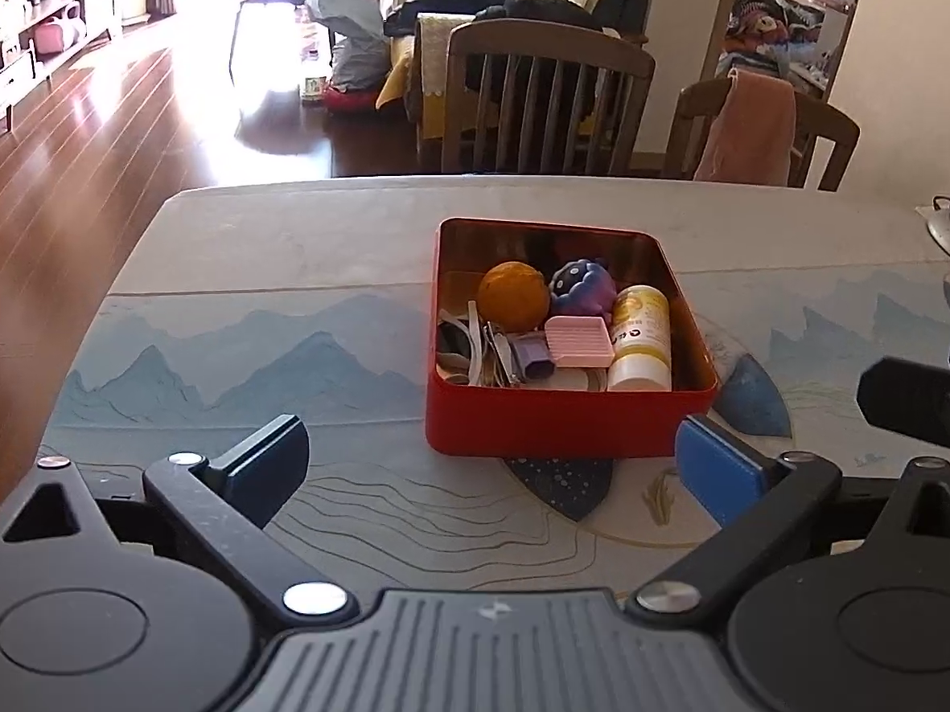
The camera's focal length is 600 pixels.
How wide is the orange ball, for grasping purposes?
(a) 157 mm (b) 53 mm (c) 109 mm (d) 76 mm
b
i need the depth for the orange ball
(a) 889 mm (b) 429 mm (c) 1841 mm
b
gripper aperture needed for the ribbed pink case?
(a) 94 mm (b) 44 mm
b
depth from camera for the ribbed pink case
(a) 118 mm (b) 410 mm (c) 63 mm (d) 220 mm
b
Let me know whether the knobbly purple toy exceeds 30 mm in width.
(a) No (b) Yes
b
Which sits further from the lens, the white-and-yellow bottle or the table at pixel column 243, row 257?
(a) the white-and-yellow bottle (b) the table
b
